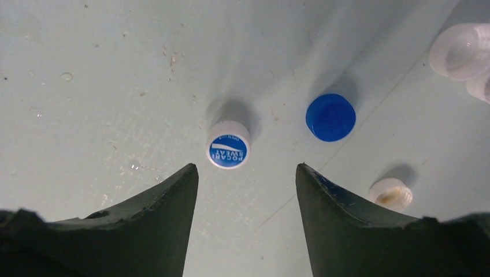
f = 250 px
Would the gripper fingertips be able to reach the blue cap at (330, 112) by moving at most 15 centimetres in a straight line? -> yes
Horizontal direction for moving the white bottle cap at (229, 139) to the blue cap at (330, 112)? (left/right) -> right
